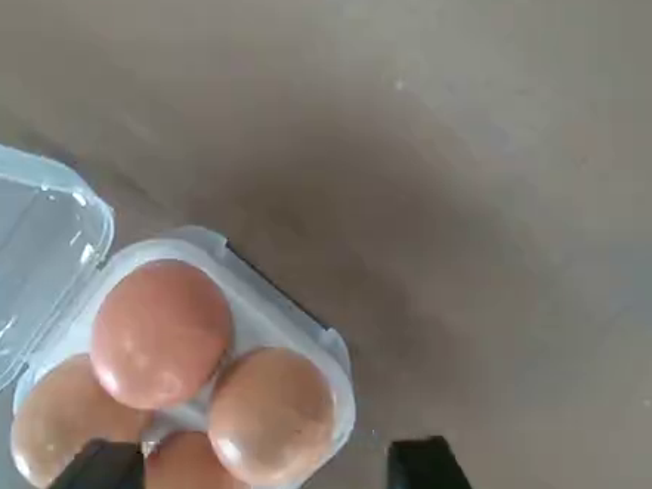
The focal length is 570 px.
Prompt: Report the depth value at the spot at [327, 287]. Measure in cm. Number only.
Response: 22.0

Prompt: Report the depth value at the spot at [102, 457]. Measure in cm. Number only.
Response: 11.9

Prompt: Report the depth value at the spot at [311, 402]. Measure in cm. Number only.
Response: 18.2

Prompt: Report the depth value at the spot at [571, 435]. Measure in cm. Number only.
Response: 22.9

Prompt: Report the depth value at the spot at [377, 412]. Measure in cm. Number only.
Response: 23.2

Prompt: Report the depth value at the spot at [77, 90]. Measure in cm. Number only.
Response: 20.8

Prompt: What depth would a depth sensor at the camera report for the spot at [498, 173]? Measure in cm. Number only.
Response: 20.6

